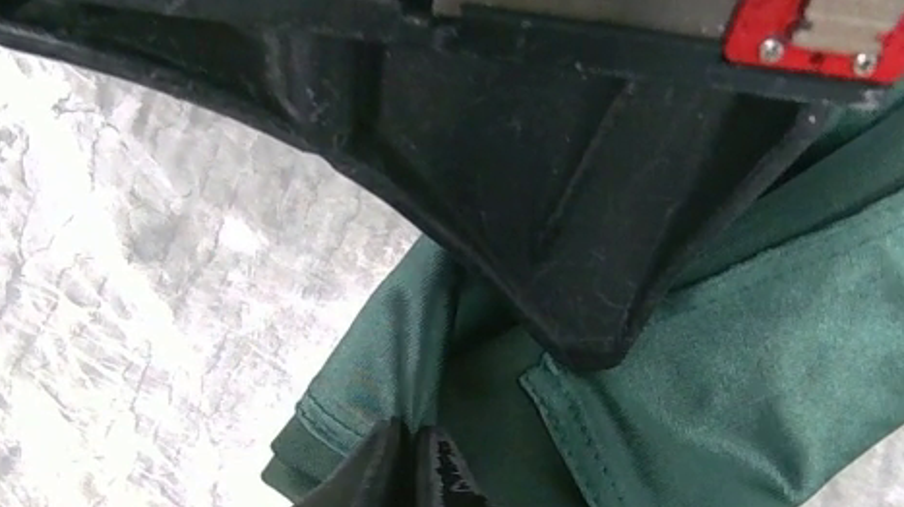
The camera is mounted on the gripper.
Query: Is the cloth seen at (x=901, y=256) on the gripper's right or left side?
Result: right
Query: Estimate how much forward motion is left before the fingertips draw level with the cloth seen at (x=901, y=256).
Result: around 3.3cm
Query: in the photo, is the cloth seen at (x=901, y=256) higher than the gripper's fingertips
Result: yes
